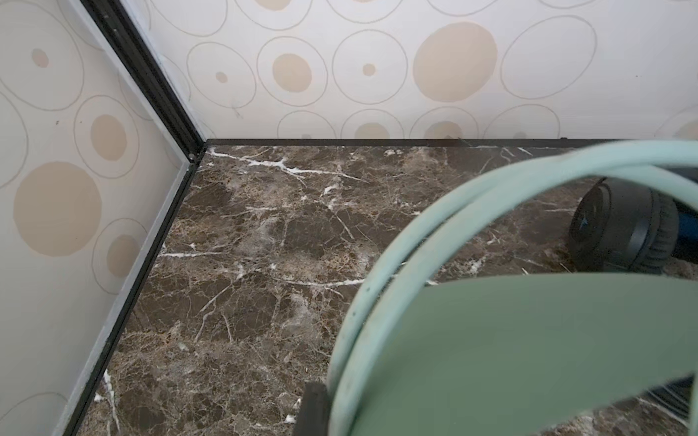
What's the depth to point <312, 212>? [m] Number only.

0.460

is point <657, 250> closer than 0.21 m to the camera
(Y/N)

N.

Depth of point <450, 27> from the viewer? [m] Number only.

0.408

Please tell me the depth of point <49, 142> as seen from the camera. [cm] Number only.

36.4

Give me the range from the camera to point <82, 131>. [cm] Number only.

40.2

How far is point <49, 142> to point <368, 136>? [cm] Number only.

41.9

